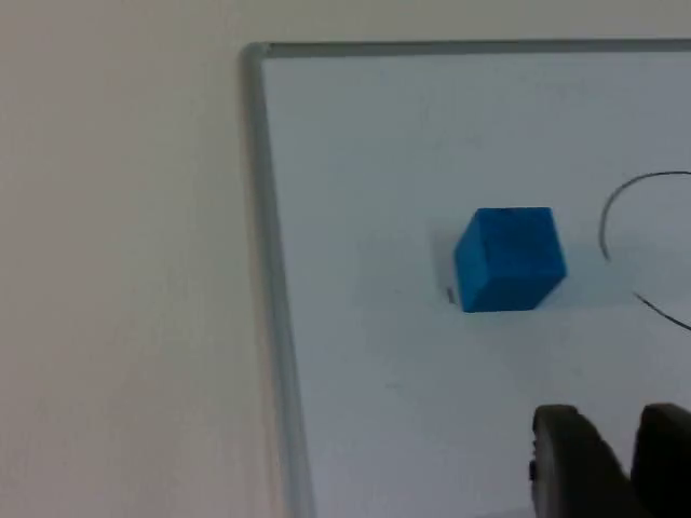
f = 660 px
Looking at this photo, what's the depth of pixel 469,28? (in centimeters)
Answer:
57.9
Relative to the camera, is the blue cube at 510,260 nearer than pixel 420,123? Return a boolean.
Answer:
true
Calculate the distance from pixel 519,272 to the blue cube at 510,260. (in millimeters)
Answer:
9
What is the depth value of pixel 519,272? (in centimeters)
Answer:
39.4
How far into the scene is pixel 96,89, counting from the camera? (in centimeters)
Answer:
48.2
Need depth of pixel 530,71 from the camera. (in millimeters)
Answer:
559
